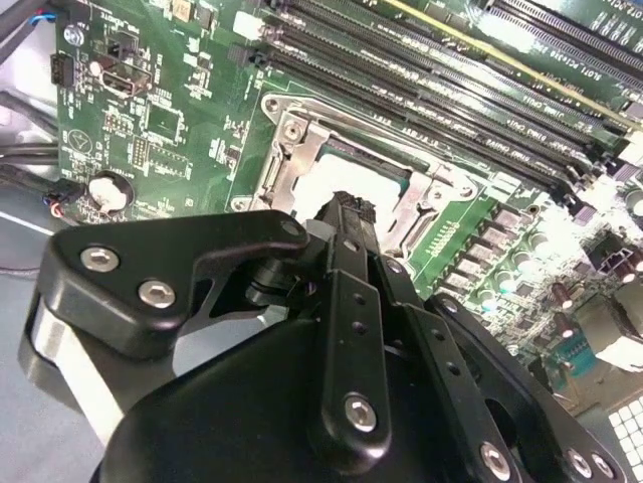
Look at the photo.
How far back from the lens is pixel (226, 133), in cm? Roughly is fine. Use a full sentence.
From the lens, pixel (226, 133) is about 18 centimetres away.
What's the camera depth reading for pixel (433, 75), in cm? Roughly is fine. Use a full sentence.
In this image, the depth of pixel (433, 75) is roughly 15 centimetres.
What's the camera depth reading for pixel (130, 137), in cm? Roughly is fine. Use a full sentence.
From where the picture was taken, pixel (130, 137) is about 19 centimetres away.
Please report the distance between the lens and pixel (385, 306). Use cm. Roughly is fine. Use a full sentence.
Looking through the camera, pixel (385, 306) is about 11 centimetres away.
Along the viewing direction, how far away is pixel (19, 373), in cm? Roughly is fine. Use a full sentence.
In this image, the depth of pixel (19, 373) is roughly 17 centimetres.
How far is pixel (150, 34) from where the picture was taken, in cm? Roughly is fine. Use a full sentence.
Pixel (150, 34) sits 16 centimetres from the camera.
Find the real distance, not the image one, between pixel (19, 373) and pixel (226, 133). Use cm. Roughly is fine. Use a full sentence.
Going straight from pixel (19, 373) to pixel (226, 133) covers 14 centimetres.
